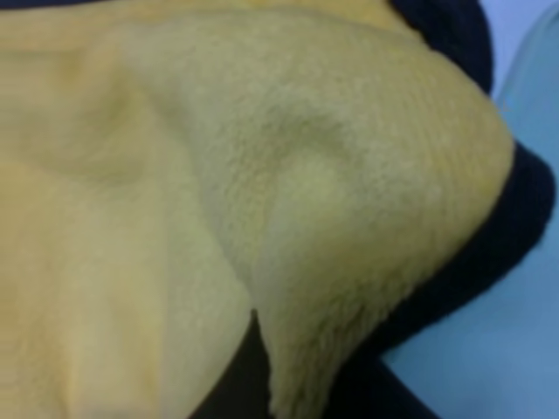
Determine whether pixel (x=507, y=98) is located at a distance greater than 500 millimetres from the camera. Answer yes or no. No
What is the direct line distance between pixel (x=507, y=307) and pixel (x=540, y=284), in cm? 2.0
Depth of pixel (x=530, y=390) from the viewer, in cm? 26.6
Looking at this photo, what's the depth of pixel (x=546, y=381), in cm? 26.9
